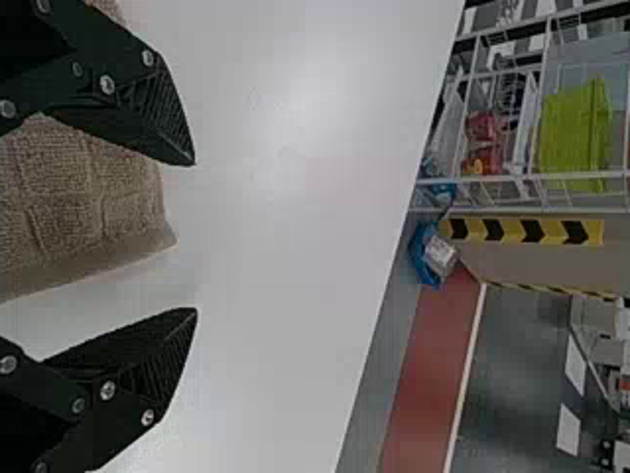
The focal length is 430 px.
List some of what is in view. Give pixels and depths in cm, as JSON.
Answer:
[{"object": "towel", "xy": [83, 202], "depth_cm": 20.5}]

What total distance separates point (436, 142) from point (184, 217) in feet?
6.04

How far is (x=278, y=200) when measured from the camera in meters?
0.31

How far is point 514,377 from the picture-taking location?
3717 mm

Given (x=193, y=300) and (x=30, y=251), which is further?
(x=193, y=300)

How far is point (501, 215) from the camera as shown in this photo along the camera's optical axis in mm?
2045

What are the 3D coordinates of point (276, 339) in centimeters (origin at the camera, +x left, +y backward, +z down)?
(2.7, -31.0, 7.4)

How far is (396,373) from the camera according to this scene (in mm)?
2116

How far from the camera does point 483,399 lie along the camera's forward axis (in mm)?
3106

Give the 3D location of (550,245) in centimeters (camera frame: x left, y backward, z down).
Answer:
(-116.7, -202.2, 4.4)

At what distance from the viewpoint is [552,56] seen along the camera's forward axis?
1.78 meters

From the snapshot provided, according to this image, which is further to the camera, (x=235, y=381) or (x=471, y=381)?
(x=471, y=381)

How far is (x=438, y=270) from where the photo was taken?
2.08 m

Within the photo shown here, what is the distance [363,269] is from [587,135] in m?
1.31

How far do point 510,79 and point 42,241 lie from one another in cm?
246.2

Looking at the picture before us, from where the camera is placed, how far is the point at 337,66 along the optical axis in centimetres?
35.3

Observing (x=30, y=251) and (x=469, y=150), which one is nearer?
(x=30, y=251)

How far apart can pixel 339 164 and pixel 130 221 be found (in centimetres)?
18.4
